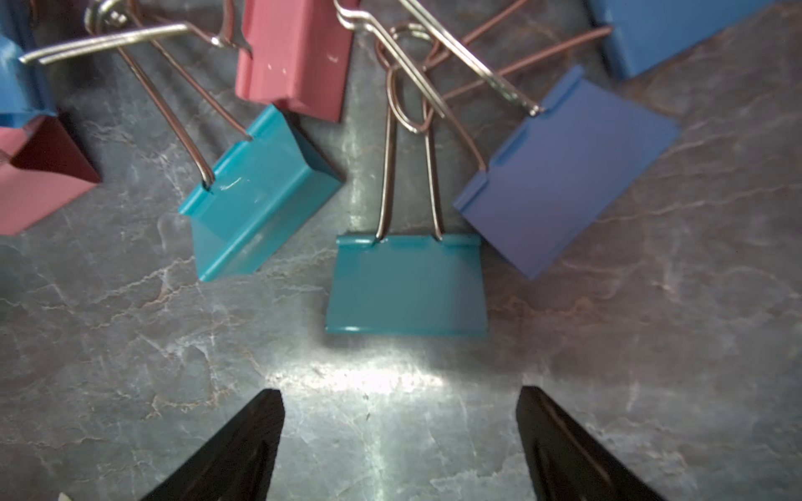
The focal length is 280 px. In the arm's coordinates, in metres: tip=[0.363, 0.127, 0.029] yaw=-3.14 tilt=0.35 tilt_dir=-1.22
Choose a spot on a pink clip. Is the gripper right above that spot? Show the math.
Pink clip: at (293, 74)
Going straight down, the gripper lands at: (403, 372)
Gap right in the image ≈ -0.033 m
Gap up in the image ≈ 0.100 m
Image right, in the arm's axes = (cos(yaw), sin(yaw)) = (cos(-3.14), sin(-3.14)) = (-1.000, -0.002)
Image up, in the arm's axes = (-sin(yaw), cos(yaw)) = (0.002, -1.000)
Move = gap right × image right + gap up × image up = -0.033 × (-1.000, -0.002) + 0.100 × (0.002, -1.000) = (0.033, -0.100) m
Goal = tip + move = (0.363, 0.127) + (0.033, -0.100) = (0.396, 0.027) m
Length of the move = √(0.033² + (-0.100)²) = 0.105 m
Lined up (within 0.02 m)? 0.105 ≥ 0.02, so no
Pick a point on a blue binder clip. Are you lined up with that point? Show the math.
Blue binder clip: at (407, 287)
Going straight down, the gripper lands at: (403, 372)
Gap right in the image ≈ 0.002 m
Gap up in the image ≈ 0.038 m
Image right, in the arm's axes = (cos(yaw), sin(yaw)) = (cos(-3.14), sin(-3.14)) = (-1.000, -0.002)
Image up, in the arm's axes = (-sin(yaw), cos(yaw)) = (0.002, -1.000)
Move = gap right × image right + gap up × image up = 0.002 × (-1.000, -0.002) + 0.038 × (0.002, -1.000) = (-0.002, -0.038) m
Goal = tip + move = (0.363, 0.127) + (-0.002, -0.038) = (0.361, 0.089) m
Length of the move = √((-0.002)² + (-0.038)²) = 0.038 m
Lined up (within 0.02 m)? 0.038 ≥ 0.02, so no
